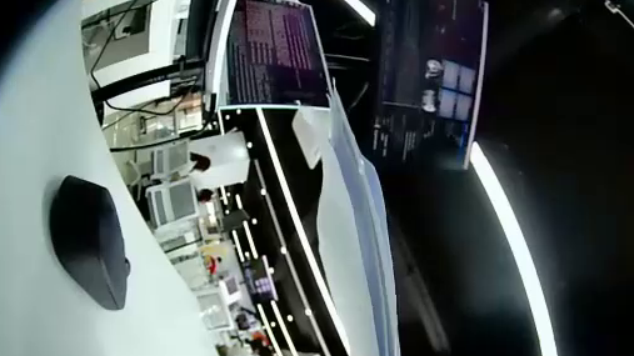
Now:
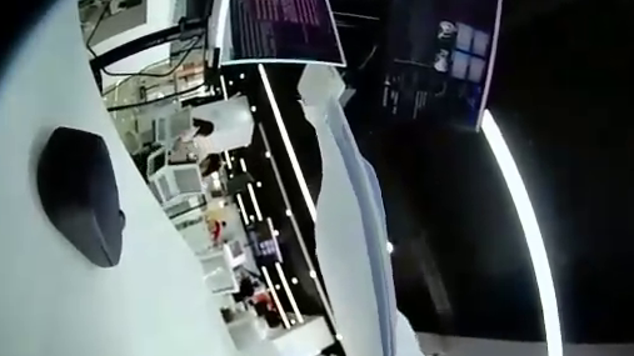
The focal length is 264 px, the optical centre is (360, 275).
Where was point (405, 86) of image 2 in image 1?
[395, 128]
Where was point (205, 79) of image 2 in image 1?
[203, 119]
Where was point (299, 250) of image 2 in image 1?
[294, 288]
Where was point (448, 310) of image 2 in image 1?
[444, 345]
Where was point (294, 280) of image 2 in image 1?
[289, 318]
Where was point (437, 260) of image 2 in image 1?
[431, 296]
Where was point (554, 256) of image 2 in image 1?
[548, 283]
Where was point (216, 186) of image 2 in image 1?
[212, 222]
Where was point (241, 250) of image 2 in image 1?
[237, 287]
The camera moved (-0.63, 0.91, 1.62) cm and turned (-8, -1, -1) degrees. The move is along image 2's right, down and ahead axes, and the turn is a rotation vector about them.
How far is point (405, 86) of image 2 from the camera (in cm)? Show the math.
Match in image 1: (395, 128)
Lens distortion: too large to triangulate
Estimated depth: about 50.3 cm
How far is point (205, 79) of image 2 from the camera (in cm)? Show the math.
Match in image 1: (203, 119)
Lens distortion: too large to triangulate
Estimated depth: about 323.0 cm
